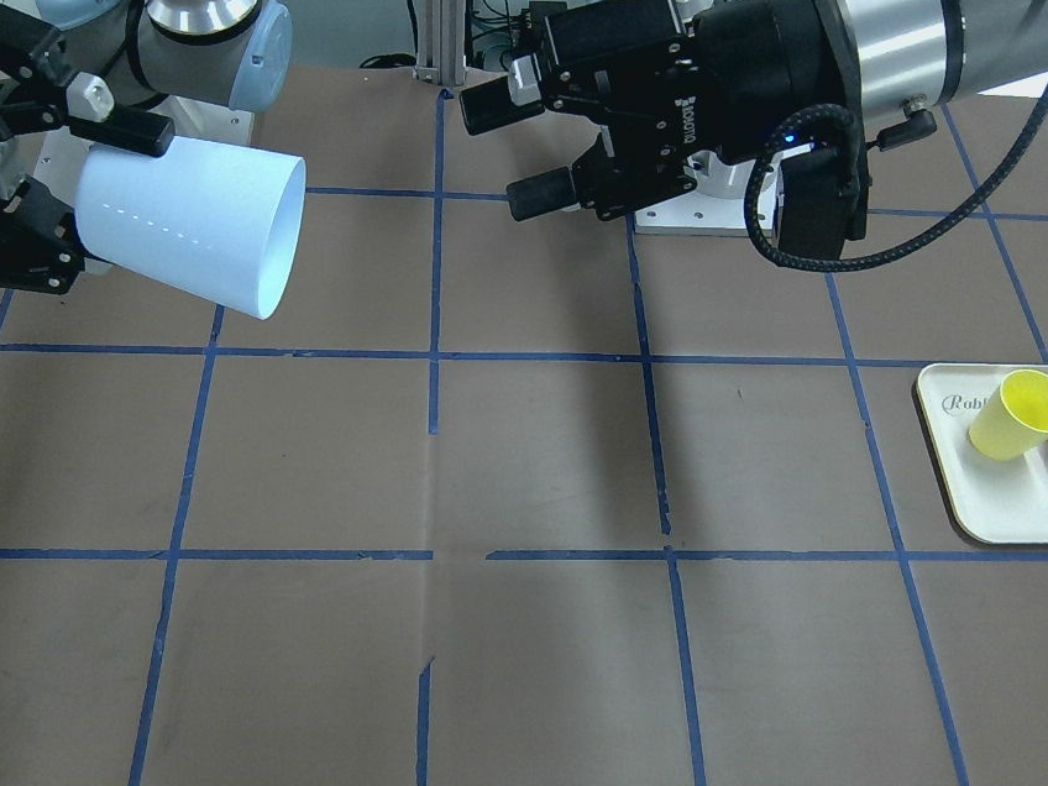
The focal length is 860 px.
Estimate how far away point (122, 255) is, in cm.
40.7
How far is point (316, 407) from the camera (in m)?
0.930
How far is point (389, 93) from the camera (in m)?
1.175
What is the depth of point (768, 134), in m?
0.408
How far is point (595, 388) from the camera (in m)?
0.952
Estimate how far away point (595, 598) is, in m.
0.836
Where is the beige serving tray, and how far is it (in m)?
(1023, 497), 0.909 m
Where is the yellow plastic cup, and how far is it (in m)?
(1021, 413), 0.916 m
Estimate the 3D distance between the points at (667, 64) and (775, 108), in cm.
5.4
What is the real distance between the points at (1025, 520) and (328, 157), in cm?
91.2
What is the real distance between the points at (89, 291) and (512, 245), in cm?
49.5
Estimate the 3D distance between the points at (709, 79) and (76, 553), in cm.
72.6
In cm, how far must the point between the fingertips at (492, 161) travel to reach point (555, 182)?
5.1
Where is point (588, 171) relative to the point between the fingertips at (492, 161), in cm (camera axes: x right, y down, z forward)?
5.4, -0.6, 3.7
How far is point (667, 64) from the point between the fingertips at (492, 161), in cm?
10.3
